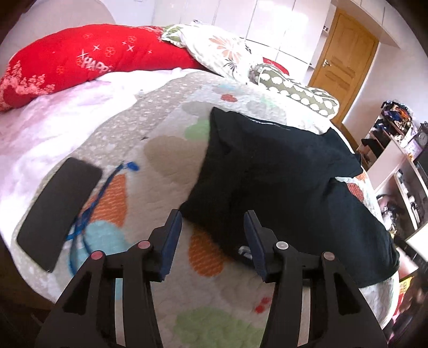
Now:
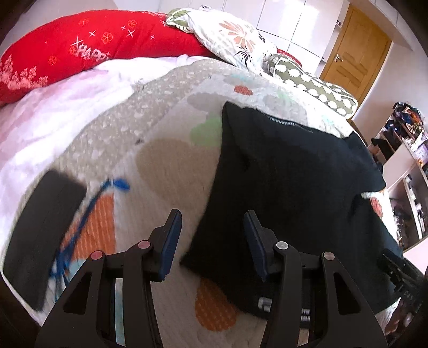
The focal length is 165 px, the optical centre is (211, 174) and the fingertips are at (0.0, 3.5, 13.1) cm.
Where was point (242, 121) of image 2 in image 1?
[227, 122]
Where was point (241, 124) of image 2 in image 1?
[225, 124]
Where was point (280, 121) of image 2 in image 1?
[260, 122]
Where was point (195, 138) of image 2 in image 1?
[188, 135]
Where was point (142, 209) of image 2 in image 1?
[149, 183]
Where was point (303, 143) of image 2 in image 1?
[281, 138]
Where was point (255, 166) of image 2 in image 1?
[238, 154]
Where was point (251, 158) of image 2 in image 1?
[234, 148]
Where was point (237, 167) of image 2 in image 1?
[221, 154]
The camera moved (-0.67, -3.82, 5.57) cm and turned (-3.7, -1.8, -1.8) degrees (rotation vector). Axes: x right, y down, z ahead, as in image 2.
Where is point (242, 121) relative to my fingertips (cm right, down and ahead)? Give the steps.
Same point in image 1: (227, 122)
Lens distortion: too large to triangulate
Depth ~ 24.5 cm
Right of the camera ~ 4.8 cm
Down from the camera ~ -8.4 cm
Offset = (right, down, depth) - fingertips = (4.8, -8.4, 24.5) - (0.0, 3.5, 13.1) = (4.8, -11.9, 11.4) cm
Between the fingers? no
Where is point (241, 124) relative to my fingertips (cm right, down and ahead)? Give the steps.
Same point in image 1: (225, 124)
Lens distortion: small
With the camera's turn undone = (225, 124) rotated by (3.7, 1.8, 1.8) degrees = (232, 112)
Shift in y = 112 - 124 = -12 px
Pixels from centre = 112 - 174 = -62 px
Depth = (focal length * move down - pixels from centre * move ahead) / shift = (165 * (-3.82) - (-62) * 5.57) / (-12) = (-630.3 - (-345.34)) / (-12) = -284.96 / (-12) = 23.7 cm
Right of the camera ~ 4.4 cm
Down from the camera ~ -7.5 cm
Offset = (right, down, depth) - fingertips = (4.4, -7.5, 23.7) - (0.0, 3.5, 13.1) = (4.4, -11.0, 10.6) cm
Between the fingers? no
